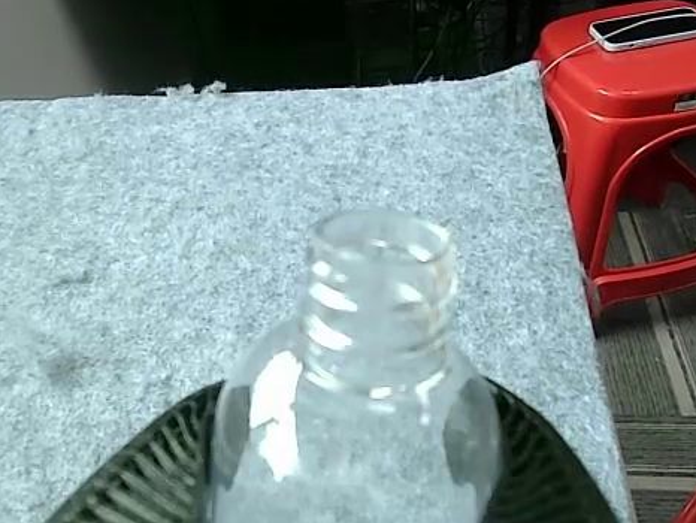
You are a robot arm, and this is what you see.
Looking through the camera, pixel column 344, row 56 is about 189.2 cm away.
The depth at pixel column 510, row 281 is 27.1 cm.
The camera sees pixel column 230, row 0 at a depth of 125.3 cm.
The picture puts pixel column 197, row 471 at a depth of 10.1 cm.
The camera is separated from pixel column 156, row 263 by 29.8 cm.
